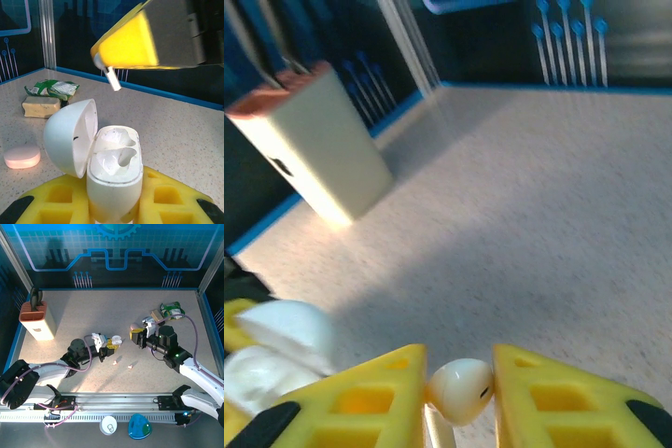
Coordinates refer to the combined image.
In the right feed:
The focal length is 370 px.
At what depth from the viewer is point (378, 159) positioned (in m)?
0.575

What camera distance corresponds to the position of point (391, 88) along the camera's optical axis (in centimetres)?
83.9

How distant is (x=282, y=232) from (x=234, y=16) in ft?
1.115

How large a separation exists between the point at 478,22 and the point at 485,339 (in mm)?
584

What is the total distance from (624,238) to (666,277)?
0.059 m

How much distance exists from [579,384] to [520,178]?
17.27 inches

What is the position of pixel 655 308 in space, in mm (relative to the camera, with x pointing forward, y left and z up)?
(303, -175, -71)

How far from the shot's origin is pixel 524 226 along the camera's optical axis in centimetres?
42.7

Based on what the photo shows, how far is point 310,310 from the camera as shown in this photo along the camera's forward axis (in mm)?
137

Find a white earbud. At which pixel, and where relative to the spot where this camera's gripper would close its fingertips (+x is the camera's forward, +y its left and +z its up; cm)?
(459, 388), offset (-0.9, 0.0, -0.2)

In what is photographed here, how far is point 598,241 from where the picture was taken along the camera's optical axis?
1.222ft

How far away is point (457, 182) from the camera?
540 mm

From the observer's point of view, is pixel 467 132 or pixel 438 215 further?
pixel 467 132

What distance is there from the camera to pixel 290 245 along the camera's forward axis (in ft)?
1.968

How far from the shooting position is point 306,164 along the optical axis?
495 millimetres

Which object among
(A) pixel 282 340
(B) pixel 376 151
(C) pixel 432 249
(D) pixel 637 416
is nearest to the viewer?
(D) pixel 637 416

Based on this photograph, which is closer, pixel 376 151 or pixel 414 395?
pixel 414 395

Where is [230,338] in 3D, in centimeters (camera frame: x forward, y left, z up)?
(15.5, 9.2, -4.9)
